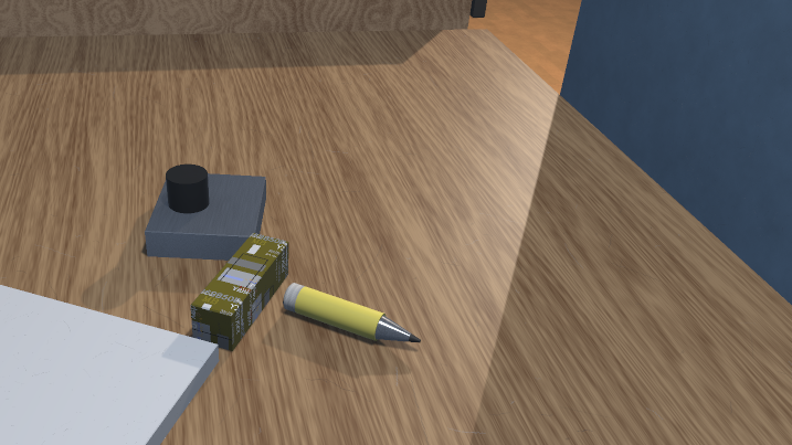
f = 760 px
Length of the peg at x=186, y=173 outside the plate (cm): 2.4
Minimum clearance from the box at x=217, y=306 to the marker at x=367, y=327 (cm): 1.3
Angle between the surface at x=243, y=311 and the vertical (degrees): 1
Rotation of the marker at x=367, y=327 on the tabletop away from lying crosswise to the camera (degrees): 22
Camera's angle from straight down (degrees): 58
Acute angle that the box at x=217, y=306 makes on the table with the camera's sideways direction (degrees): 74
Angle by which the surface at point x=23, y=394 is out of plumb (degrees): 90
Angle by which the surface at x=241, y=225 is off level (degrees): 0
